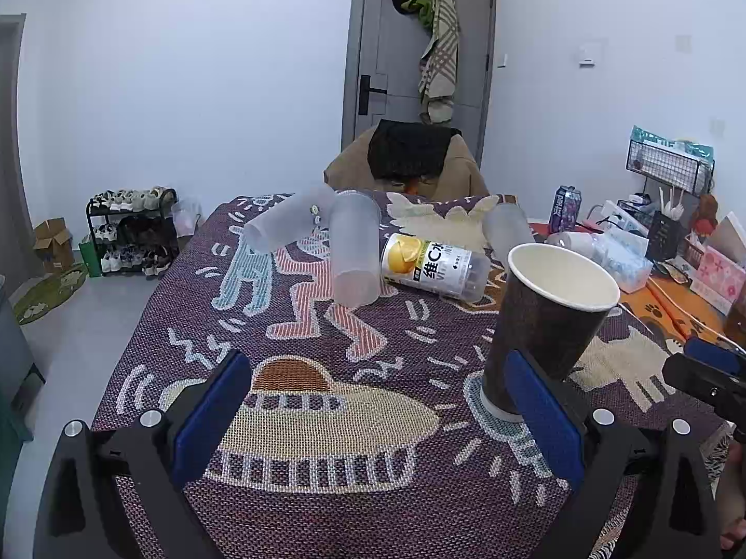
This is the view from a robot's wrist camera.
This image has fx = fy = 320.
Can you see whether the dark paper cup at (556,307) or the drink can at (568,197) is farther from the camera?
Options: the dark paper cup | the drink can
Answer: the drink can
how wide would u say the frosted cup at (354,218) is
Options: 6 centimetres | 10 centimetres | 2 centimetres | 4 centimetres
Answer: 6 centimetres
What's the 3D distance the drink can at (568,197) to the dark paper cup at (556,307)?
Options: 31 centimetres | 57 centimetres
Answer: 57 centimetres
